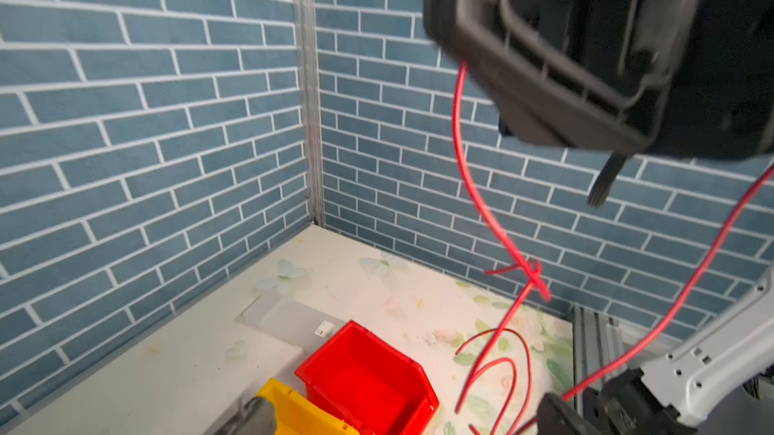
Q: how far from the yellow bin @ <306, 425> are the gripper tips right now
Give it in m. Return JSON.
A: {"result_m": 0.381}
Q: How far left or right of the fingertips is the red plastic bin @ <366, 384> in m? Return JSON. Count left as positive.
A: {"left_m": 0.060}
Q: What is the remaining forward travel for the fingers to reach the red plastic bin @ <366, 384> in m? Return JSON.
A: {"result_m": 0.271}
